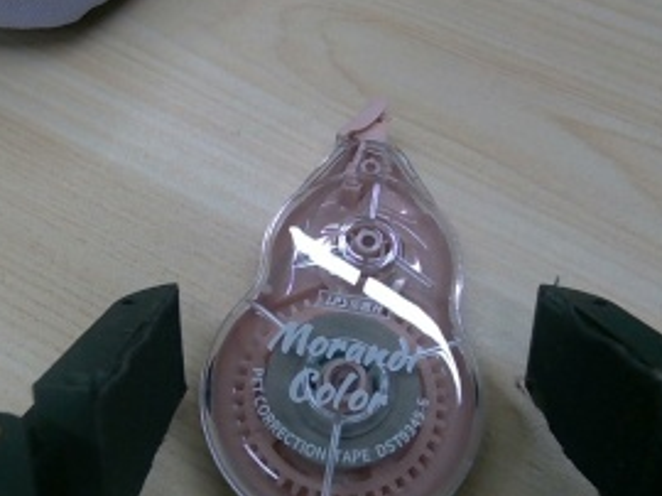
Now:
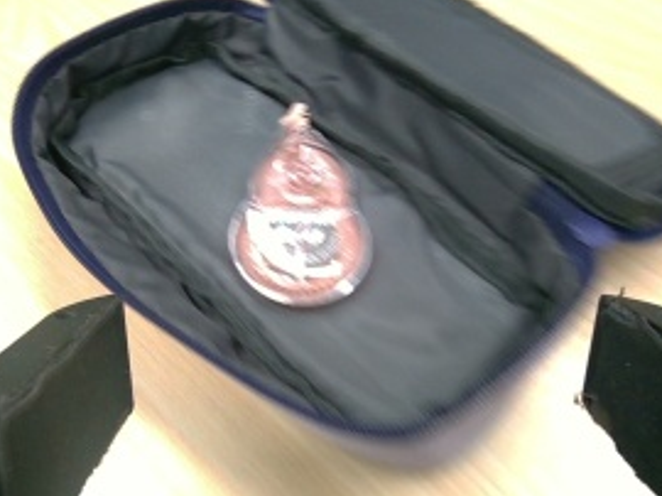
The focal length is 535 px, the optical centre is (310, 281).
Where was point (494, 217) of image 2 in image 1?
out of view
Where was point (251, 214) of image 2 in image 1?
out of view
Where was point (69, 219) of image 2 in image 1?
out of view
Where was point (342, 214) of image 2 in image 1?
out of view
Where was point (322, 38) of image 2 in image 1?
out of view
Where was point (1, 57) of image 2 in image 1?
out of view
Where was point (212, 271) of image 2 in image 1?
out of view
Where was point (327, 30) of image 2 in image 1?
out of view
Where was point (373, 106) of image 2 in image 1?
out of view
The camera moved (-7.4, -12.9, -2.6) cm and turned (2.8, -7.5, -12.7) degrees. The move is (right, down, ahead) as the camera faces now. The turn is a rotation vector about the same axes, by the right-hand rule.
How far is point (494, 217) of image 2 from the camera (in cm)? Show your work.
Same point in image 1: out of view, so can't triangulate
Depth ≈ 21.0 cm
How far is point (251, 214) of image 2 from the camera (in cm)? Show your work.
Same point in image 1: out of view, so can't triangulate
Depth ≈ 22.1 cm
